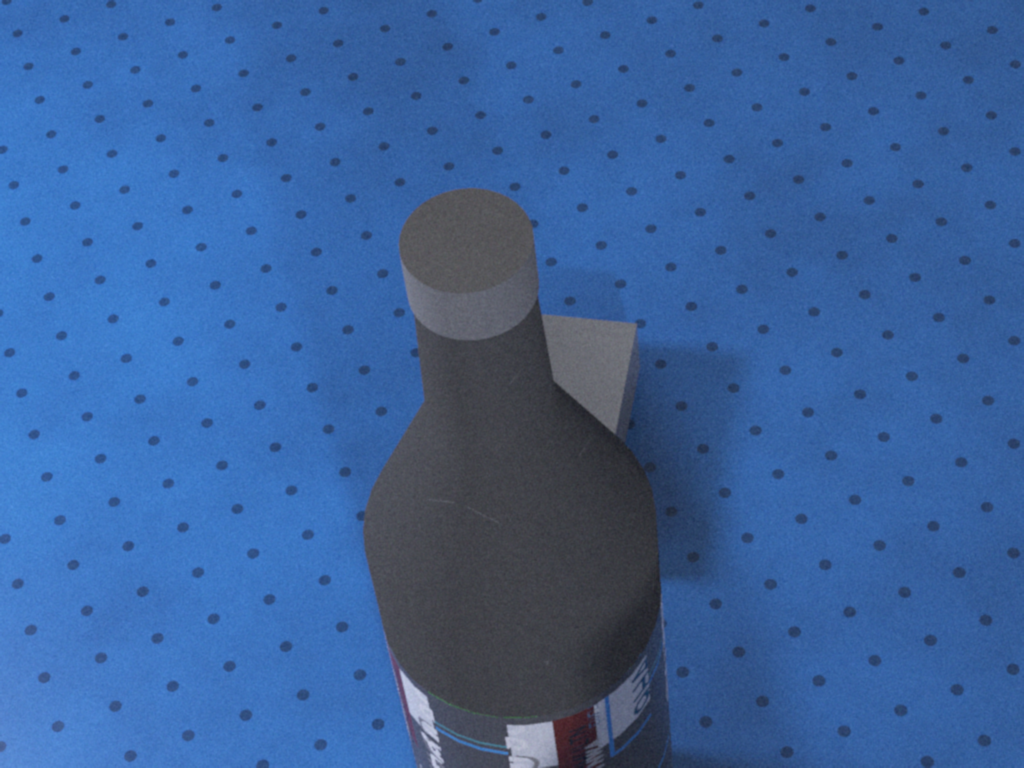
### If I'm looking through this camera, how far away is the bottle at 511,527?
0.605 m.

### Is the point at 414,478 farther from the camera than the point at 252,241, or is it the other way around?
The point at 252,241.

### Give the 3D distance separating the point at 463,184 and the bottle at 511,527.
0.371 m.

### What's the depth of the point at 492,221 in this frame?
0.556 m.

